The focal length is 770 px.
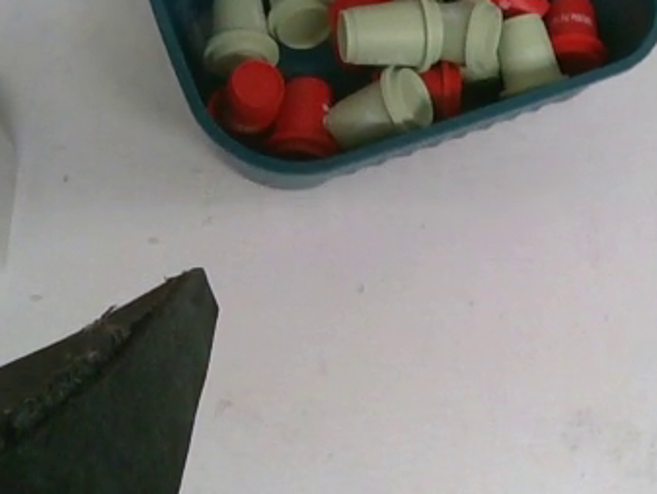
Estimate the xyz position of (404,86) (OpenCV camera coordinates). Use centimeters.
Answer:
(3.6, -7.5, 35.1)

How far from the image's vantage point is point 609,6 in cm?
39.8

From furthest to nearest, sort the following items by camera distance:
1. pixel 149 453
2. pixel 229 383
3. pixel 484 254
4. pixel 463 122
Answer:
1. pixel 484 254
2. pixel 229 383
3. pixel 463 122
4. pixel 149 453

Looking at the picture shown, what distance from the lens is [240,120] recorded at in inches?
14.02

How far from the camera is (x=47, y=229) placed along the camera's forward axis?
366 millimetres

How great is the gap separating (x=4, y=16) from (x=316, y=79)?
161 millimetres

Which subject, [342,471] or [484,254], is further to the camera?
[484,254]

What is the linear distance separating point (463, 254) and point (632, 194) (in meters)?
0.10

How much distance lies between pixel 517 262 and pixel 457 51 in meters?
0.11

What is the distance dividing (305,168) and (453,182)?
102 mm

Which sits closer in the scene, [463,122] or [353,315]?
[463,122]

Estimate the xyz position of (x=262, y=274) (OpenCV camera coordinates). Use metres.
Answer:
(-0.031, 0.012, 0.373)

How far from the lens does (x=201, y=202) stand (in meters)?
0.38

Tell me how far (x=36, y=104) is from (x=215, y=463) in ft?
0.63

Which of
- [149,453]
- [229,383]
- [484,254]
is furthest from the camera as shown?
[484,254]

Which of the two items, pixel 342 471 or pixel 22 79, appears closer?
pixel 342 471

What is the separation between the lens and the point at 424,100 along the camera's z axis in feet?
1.18

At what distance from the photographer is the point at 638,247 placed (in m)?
0.40

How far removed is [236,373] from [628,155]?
0.786ft

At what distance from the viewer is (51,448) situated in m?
0.08

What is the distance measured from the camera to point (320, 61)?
1.295 ft

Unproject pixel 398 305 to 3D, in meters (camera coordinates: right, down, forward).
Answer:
(0.035, 0.028, 0.377)

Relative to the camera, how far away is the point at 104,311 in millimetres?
362
